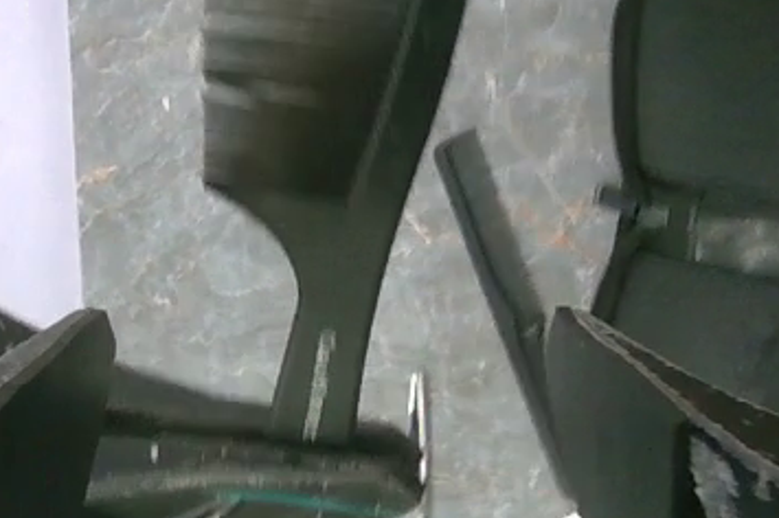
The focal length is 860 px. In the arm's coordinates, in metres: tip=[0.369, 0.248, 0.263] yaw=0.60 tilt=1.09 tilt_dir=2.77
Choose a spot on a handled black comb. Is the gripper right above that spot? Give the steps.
Handled black comb: pixel (328, 121)
Spot straight below the gripper: (358, 325)
Offset right in the image: about 0.010 m (measured in the arm's xy plane; from this camera angle, the point appears left of the landing spot)
Offset up in the image: about 0.036 m
Image right, in the arm's axes = (cos(yaw), sin(yaw)) = (cos(0.60), sin(0.60)) = (0.825, 0.565)
Image up, in the arm's axes = (-sin(yaw), cos(yaw)) = (-0.565, 0.825)
Move = offset right * image right + offset up * image up = 0.010 * (0.825, 0.565) + 0.036 * (-0.565, 0.825) = (-0.012, 0.035) m
New position = tip + move = (0.369, 0.248) + (-0.012, 0.035) = (0.357, 0.283) m
Distance to move = sqrt((-0.012)^2 + 0.035^2) = 0.037 m
Lined up (within 0.02 m)? 0.037 >= 0.02, so no
